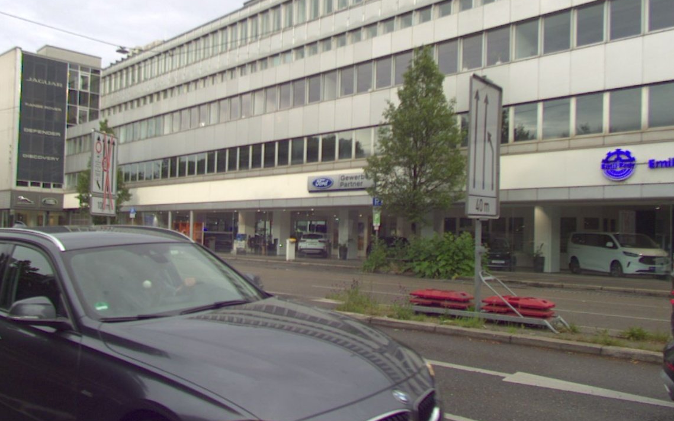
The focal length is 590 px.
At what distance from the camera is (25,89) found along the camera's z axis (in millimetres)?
55439

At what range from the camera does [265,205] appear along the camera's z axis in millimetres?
37147

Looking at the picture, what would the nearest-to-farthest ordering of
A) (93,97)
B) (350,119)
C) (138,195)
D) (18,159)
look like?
(350,119), (138,195), (18,159), (93,97)

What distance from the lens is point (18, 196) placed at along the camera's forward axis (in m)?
54.5

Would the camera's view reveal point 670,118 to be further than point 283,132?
No

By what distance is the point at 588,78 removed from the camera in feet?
81.6

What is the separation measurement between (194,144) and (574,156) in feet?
87.0

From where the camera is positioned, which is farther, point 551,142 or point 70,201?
point 70,201

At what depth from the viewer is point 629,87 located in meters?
24.1

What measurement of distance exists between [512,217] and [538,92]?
11.6 metres

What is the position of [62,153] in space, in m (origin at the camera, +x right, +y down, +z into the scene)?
(-28.52, -5.86, 58.12)

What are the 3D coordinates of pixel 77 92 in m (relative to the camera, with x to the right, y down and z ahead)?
(-27.46, -12.24, 59.56)

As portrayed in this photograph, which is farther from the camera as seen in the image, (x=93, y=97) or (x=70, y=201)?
(x=93, y=97)

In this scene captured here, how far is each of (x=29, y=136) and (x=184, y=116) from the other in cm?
2061

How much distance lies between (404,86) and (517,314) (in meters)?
19.4

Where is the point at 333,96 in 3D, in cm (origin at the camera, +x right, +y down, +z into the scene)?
(-27, -651, 3518)

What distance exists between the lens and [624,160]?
2381cm

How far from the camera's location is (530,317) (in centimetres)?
854

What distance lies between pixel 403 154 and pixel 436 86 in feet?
12.9

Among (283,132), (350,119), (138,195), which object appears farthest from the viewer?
(138,195)

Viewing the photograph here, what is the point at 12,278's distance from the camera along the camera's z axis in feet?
12.9

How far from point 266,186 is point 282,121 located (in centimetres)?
407

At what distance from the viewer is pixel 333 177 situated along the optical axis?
33072mm
